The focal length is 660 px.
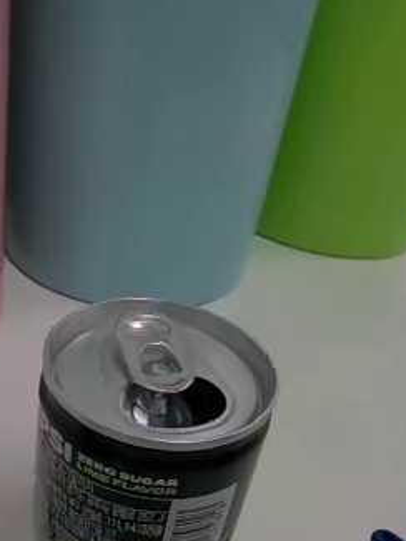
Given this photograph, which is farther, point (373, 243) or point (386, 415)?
point (373, 243)

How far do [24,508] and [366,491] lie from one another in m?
0.138

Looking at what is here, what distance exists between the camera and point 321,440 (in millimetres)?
291

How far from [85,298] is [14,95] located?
108mm

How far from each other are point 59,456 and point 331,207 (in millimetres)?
338

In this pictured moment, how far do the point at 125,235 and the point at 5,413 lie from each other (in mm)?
112

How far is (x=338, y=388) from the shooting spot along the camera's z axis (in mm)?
329

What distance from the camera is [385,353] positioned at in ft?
1.200

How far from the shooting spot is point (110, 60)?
0.296 m

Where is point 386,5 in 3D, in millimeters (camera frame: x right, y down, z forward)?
(97, -139, 386)

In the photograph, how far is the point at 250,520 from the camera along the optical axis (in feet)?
0.788

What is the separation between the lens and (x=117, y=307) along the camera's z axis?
0.161 m

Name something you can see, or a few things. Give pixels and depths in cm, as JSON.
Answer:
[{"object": "can", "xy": [143, 503], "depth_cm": 12.9}]

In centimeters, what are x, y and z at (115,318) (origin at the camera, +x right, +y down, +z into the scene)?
(-2.1, 1.2, 15.8)

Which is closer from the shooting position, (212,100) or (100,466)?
(100,466)

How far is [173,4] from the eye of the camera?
0.286 metres

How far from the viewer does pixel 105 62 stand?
0.296 metres

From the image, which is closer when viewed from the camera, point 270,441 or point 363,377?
point 270,441
